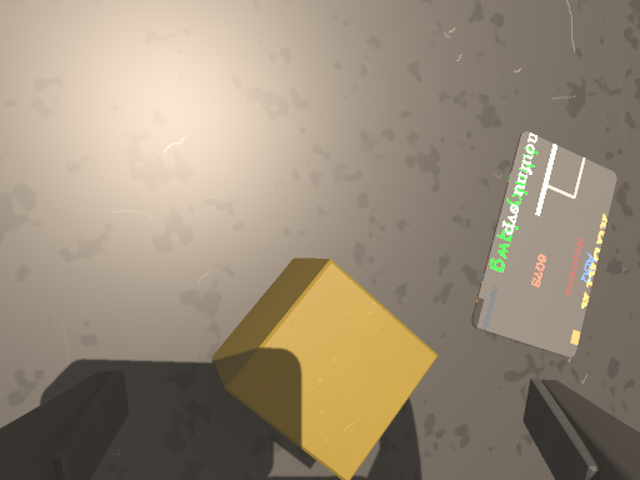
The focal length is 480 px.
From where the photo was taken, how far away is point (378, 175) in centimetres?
18.6

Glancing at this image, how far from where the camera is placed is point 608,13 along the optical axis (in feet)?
0.73

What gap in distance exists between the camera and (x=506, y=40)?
0.674 feet

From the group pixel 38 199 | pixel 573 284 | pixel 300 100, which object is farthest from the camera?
pixel 573 284

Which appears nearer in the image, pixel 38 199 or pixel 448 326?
pixel 38 199

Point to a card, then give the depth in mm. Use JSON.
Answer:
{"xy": [545, 246], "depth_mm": 207}

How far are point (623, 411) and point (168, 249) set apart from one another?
0.685 ft

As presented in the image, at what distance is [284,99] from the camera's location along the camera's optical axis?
0.18 m

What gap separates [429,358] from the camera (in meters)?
0.14

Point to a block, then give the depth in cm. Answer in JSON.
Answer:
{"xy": [323, 363], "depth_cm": 13.2}

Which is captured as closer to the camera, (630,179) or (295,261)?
(295,261)

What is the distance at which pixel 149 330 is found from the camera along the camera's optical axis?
0.528 ft

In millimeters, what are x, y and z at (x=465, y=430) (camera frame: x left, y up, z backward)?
(-58, -76, -194)

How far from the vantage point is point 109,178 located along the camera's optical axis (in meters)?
0.16

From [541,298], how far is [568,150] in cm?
6.6

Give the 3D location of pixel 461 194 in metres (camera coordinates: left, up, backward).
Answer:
(-0.058, 0.019, -0.197)

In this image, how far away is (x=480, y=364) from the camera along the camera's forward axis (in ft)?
0.65

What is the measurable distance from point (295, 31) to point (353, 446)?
14.2 cm

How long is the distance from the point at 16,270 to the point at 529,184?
194 mm
